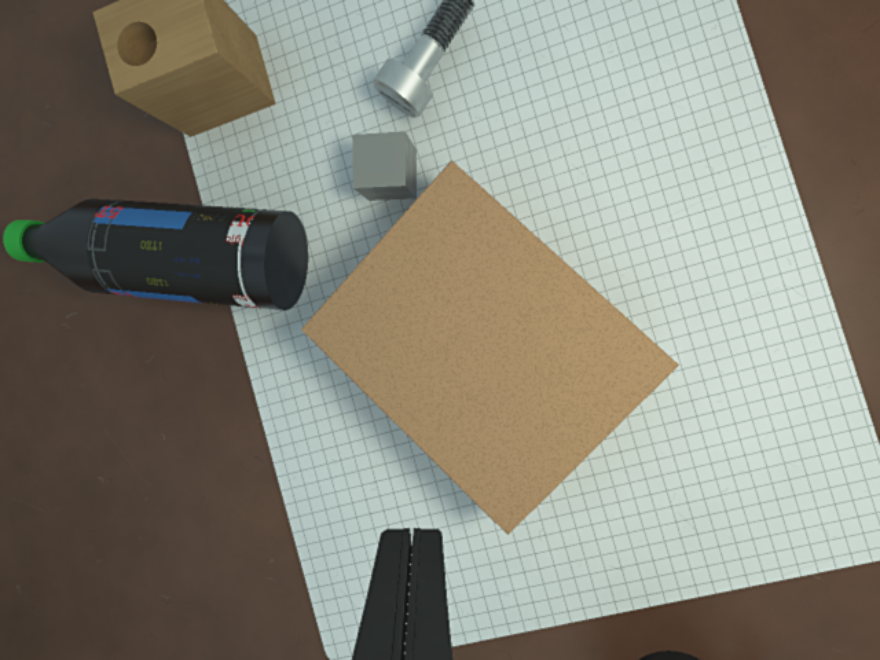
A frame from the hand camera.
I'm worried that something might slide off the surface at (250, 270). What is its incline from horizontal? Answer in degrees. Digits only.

17

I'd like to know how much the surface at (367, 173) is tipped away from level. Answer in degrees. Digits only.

0

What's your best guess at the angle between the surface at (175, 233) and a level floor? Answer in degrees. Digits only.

17

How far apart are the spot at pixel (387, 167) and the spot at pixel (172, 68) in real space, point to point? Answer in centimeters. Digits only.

14

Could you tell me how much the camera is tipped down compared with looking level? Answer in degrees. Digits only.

81

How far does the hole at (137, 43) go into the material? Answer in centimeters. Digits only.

2

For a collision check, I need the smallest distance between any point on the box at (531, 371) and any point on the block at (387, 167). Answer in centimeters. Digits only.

2

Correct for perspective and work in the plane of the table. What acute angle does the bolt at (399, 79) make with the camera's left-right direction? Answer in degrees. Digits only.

55

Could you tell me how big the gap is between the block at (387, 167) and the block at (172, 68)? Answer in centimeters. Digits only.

8

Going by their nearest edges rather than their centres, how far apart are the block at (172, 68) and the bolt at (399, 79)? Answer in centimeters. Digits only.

8

